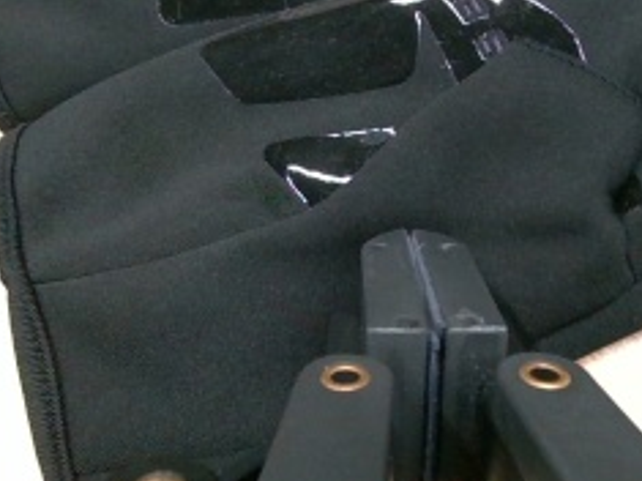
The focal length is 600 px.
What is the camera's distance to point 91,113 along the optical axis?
0.138 metres

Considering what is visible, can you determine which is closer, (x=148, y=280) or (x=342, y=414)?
(x=342, y=414)

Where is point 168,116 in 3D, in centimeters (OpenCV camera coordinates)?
(-3.5, -2.9, 13.9)

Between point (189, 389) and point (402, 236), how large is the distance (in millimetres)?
48

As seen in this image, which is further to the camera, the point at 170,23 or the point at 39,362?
the point at 170,23

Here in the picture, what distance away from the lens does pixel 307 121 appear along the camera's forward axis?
5.36 inches

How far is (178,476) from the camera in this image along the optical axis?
61 millimetres

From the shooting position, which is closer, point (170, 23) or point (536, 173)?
point (536, 173)

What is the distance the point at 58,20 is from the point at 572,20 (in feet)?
0.436

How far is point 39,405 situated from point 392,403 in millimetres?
80

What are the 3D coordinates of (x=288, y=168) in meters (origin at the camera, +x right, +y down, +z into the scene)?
(-0.007, -0.015, 0.127)

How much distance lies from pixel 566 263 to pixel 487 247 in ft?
0.054

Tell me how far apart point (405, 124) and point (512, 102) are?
0.024 m

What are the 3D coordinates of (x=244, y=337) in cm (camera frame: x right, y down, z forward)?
(-1.4, 1.8, 11.2)

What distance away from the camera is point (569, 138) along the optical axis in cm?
12.5

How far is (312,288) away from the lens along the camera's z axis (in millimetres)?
114

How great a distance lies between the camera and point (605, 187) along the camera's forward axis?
12.2 cm

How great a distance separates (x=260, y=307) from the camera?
0.370 feet

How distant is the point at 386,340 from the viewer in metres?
0.074

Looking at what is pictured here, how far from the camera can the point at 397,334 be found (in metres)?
0.074

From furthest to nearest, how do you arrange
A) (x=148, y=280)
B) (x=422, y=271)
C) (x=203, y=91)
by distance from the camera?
(x=203, y=91) → (x=148, y=280) → (x=422, y=271)

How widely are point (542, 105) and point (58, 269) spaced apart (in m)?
0.107

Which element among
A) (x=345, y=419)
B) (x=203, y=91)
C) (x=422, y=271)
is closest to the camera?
(x=345, y=419)
